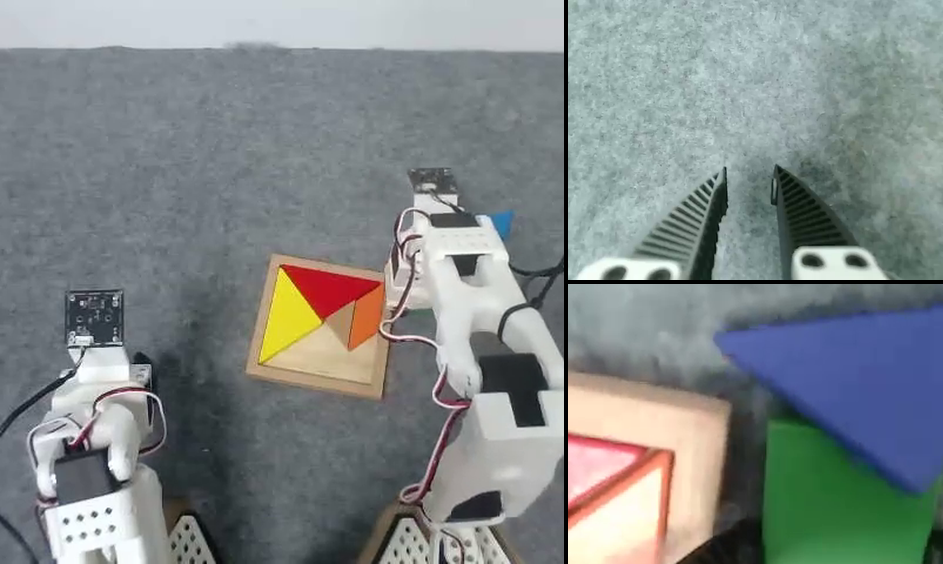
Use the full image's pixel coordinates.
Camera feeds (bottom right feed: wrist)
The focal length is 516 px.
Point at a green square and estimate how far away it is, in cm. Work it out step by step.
Position in the image: (839, 513)
Edges: (764, 496), (935, 504)
Apparent size = sqrt((935 - 764)^2 + (504 - 496)^2) = 171 px
Actual size ≈ 3.5 cm
Distance = focal length * actual size / apparent size = 516 * 3.5 / 171 = 10.6 cm
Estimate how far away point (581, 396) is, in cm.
10.2
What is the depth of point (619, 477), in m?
0.11
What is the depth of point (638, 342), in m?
0.10
